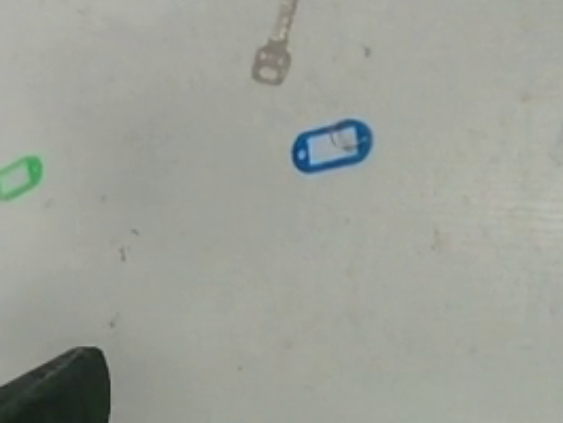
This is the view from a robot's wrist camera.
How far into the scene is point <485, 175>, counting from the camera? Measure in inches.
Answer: About 15.0in from the camera.
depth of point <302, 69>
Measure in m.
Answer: I'd say 0.457m.
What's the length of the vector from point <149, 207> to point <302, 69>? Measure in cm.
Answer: Roughly 13.1cm in a straight line.
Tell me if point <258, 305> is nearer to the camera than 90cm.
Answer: Yes.
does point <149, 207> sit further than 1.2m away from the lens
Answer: No.
